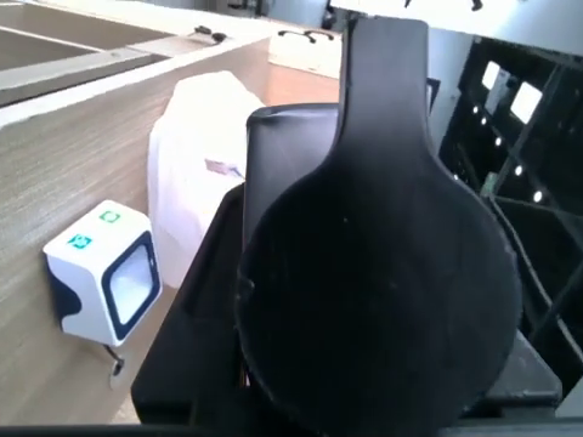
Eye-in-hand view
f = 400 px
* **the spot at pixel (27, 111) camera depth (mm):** 289
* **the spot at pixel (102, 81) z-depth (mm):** 378
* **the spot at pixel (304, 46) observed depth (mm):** 905
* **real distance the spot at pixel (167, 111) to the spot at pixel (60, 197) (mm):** 178
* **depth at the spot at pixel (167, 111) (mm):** 472
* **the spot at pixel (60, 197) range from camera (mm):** 344
